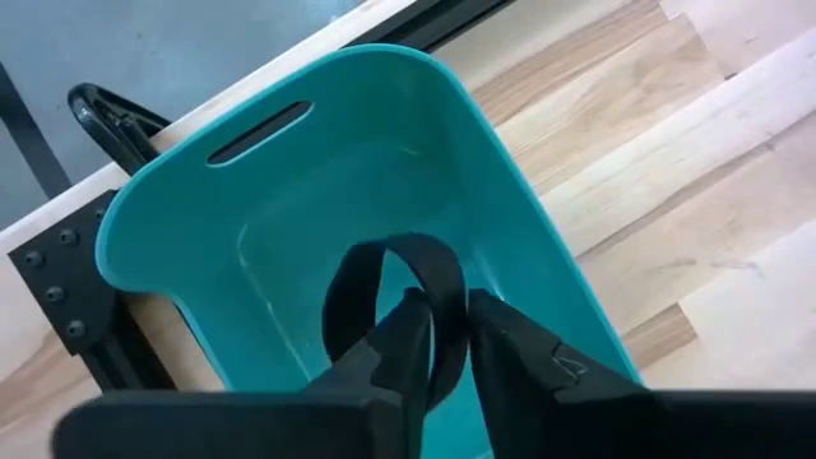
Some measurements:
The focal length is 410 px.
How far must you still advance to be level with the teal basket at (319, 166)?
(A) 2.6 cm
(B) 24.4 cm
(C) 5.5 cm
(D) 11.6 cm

(D) 11.6 cm

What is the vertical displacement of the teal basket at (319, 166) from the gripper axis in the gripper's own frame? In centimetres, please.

Up 1.5 cm.

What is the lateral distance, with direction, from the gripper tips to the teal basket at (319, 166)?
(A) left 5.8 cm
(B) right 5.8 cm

(A) left 5.8 cm

